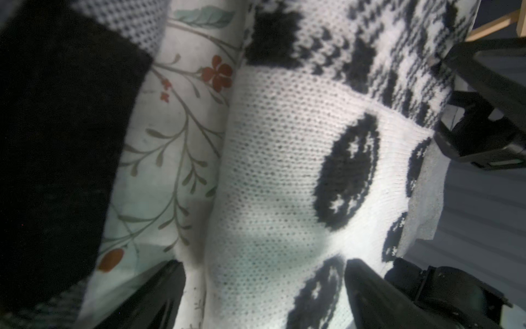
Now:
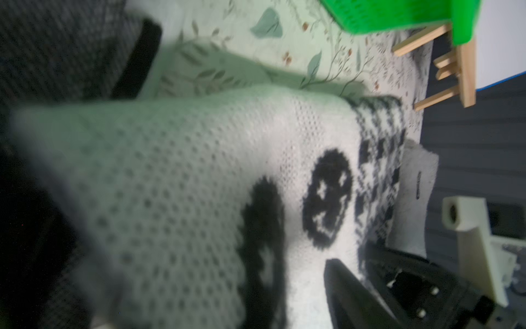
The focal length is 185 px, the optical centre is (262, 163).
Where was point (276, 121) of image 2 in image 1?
moved
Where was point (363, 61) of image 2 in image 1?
out of view
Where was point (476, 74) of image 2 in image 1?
out of view
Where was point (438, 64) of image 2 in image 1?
out of view
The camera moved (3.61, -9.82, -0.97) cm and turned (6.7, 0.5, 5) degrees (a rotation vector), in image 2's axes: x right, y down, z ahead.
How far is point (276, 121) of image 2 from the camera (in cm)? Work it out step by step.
Same point in image 1: it moved, so can't triangulate
Depth by eye ~ 9.1 cm
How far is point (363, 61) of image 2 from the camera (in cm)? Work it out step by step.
Same point in image 1: out of view, so can't triangulate
Depth by eye ~ 23.8 cm
